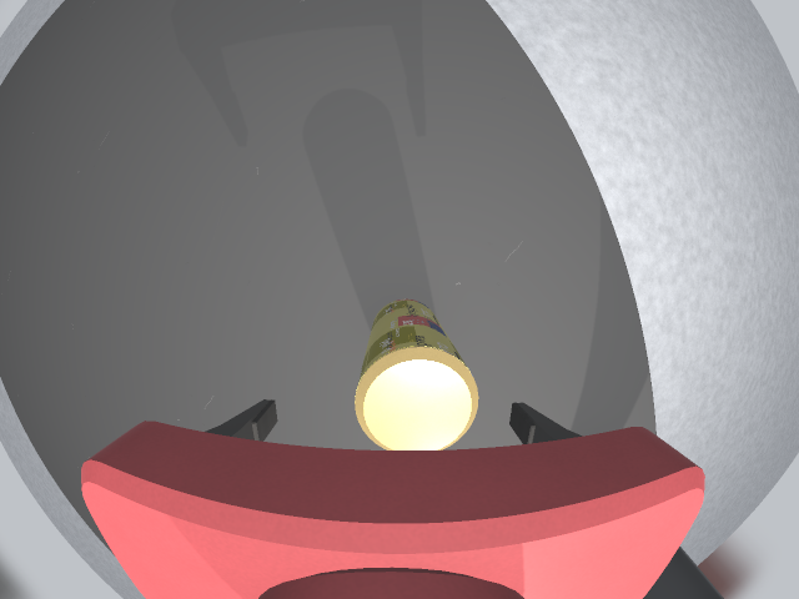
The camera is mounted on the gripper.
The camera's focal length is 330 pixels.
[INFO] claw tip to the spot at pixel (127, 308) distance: 30.2 cm
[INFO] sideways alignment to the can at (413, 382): 0.8 cm to the right
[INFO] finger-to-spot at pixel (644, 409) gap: 32.8 cm
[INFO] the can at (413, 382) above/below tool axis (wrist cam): 1.6 cm up
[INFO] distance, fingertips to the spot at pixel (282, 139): 22.9 cm
